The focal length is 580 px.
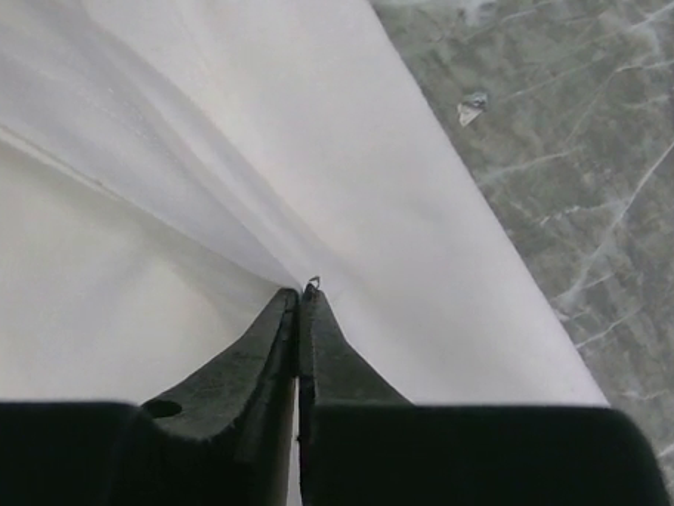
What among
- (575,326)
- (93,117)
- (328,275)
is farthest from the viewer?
(575,326)

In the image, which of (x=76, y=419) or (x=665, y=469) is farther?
(x=665, y=469)

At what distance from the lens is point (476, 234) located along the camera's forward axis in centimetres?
22.4

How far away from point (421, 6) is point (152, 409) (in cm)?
17.9

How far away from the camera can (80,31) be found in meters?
0.166

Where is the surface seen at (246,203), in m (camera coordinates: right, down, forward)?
(-0.030, -0.016, 0.190)

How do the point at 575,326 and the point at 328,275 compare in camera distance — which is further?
the point at 575,326

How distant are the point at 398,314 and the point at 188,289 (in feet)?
0.255

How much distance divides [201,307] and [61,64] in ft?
0.278

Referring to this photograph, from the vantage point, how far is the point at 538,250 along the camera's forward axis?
0.243m

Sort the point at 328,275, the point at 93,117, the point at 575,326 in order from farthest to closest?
the point at 575,326 → the point at 328,275 → the point at 93,117

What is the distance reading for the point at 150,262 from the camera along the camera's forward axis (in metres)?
0.181

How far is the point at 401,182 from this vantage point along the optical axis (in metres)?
0.208

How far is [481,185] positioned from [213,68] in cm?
11.2

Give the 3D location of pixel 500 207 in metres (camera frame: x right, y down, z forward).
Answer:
(0.065, -0.018, 0.234)

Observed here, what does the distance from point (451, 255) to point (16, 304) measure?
148 millimetres

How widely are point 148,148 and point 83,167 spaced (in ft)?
0.065

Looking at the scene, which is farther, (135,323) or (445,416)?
(135,323)

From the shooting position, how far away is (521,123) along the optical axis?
230 mm

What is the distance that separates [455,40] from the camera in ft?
0.701

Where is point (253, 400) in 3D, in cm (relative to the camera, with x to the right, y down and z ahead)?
(-1.1, 2.0, 8.0)

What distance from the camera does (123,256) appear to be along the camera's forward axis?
0.178 meters

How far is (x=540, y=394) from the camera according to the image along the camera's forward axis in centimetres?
25.1
